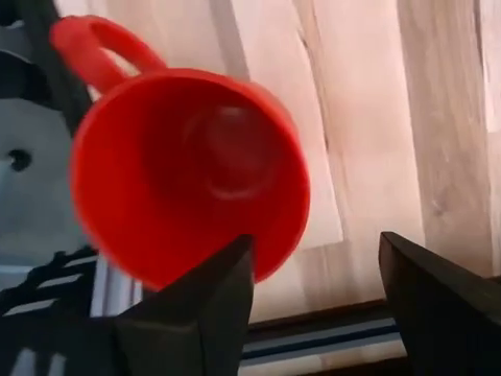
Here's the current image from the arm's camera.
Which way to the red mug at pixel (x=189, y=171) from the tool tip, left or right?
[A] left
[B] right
A
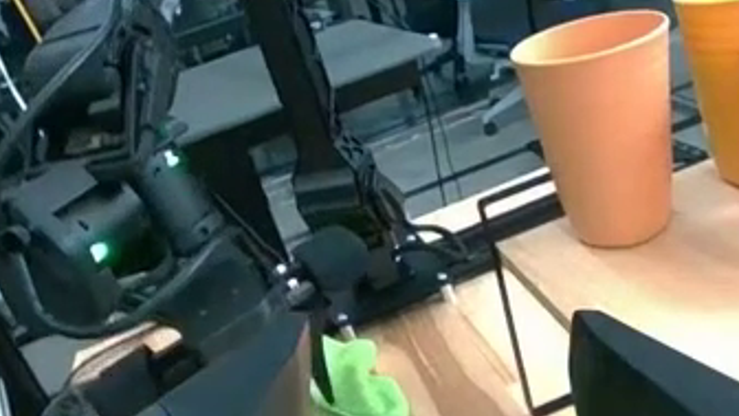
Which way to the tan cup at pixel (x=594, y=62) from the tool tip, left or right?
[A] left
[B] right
B
